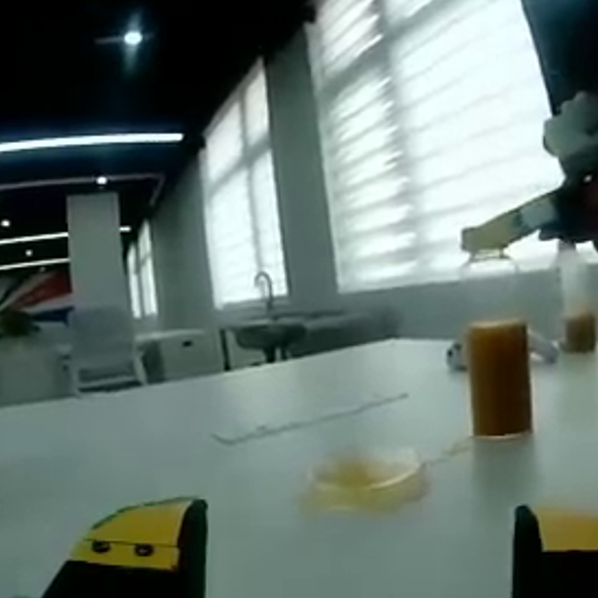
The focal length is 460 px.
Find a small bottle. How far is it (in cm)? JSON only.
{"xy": [498, 338], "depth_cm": 44.6}
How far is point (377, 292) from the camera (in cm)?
215.5
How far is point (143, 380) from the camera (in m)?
2.782
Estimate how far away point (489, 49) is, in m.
1.476
